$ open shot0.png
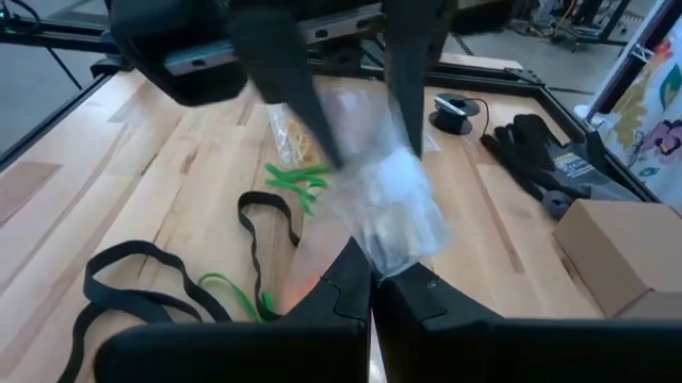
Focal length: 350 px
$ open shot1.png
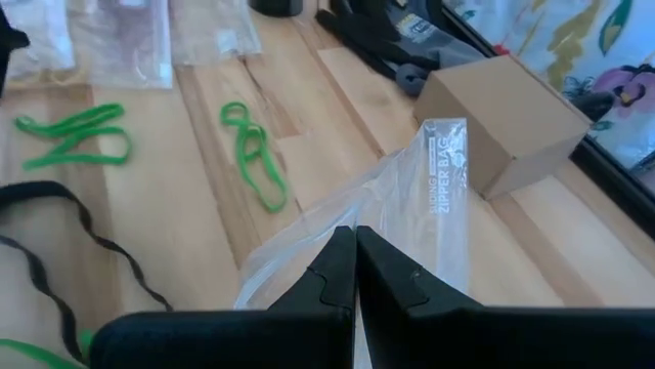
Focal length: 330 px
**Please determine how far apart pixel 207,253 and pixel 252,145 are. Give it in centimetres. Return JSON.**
{"estimate_cm": 10.0}

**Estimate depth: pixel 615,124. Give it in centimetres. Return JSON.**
{"estimate_cm": 92.2}

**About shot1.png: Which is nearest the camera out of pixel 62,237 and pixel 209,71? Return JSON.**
{"estimate": "pixel 62,237"}

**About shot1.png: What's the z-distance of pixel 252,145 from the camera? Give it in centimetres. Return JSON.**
{"estimate_cm": 28.2}

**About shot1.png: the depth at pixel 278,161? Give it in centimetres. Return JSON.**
{"estimate_cm": 27.6}

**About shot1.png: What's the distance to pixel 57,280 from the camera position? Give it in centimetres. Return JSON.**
{"estimate_cm": 20.0}

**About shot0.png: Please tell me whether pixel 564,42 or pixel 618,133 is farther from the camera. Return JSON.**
{"estimate": "pixel 564,42"}

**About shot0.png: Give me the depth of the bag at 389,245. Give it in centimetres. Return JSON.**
{"estimate_cm": 9.3}

